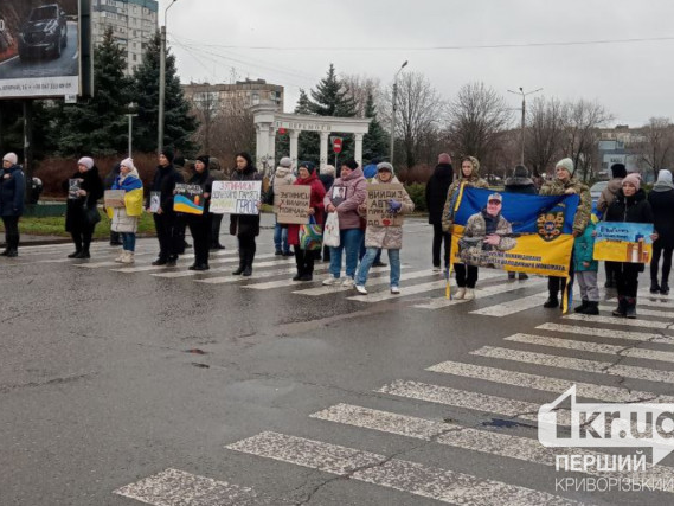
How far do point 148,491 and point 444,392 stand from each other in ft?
9.79

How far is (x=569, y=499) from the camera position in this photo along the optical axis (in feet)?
15.0

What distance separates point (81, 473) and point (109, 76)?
43892mm

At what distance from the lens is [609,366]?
26.1 feet

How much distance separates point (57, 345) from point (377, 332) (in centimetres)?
345

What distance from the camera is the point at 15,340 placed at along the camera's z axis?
8402 mm

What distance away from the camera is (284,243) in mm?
17612

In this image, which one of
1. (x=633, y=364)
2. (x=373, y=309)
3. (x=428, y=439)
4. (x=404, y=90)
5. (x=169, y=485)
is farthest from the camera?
(x=404, y=90)

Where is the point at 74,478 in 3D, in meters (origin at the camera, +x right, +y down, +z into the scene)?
(-1.49, 1.27, 4.66)

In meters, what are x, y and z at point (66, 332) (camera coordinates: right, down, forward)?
(-2.92, 0.86, 8.91)

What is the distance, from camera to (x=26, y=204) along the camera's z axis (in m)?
26.7

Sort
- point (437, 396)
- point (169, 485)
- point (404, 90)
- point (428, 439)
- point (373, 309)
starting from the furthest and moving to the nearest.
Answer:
point (404, 90), point (373, 309), point (437, 396), point (428, 439), point (169, 485)

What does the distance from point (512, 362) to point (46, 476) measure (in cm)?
476

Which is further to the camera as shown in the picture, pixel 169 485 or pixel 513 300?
pixel 513 300

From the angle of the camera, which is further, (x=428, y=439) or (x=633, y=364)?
(x=633, y=364)

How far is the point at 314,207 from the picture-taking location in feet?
44.8

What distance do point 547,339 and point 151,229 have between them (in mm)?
16761

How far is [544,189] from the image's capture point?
1185 cm

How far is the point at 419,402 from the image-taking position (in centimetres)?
648

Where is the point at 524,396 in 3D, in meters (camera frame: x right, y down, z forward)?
(1.52, 1.17, 6.77)

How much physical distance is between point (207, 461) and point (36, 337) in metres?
4.36

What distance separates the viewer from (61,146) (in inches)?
1765

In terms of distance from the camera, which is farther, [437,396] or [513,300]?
[513,300]
